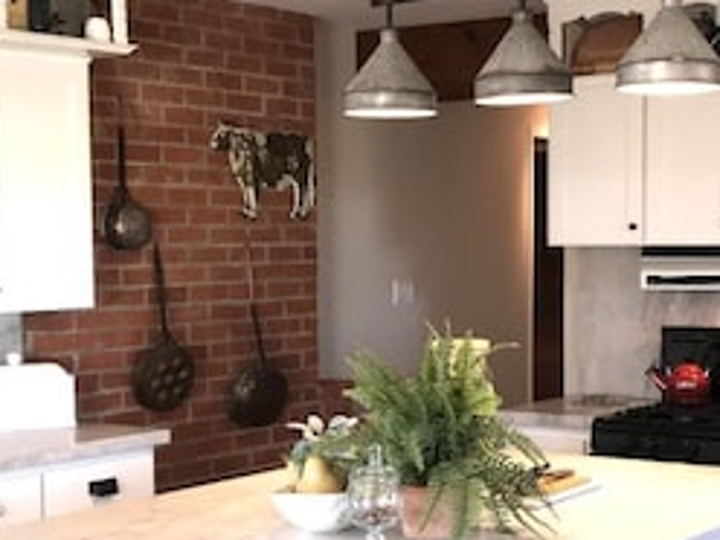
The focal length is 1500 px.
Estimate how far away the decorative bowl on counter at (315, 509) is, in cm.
290.4
